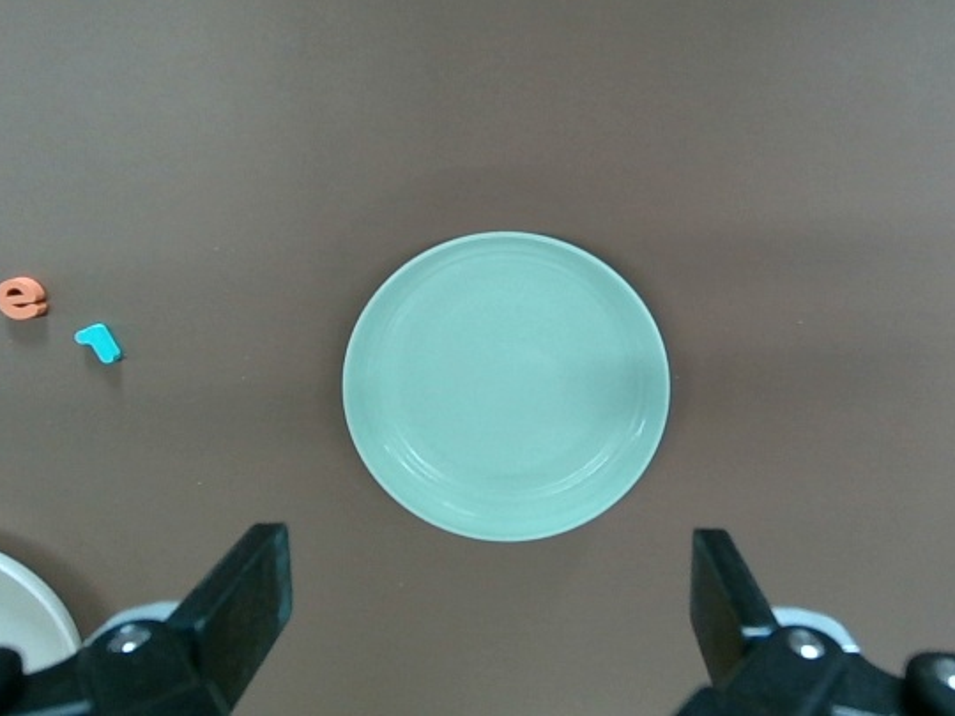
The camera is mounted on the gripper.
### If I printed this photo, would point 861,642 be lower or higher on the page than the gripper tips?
Lower.

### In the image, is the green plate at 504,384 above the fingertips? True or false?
True.

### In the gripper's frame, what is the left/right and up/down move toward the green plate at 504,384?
1.0 centimeters left; 3.0 centimeters down.

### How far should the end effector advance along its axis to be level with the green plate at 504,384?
Roughly 27.4 centimeters.

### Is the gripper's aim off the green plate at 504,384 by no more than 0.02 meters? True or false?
False.

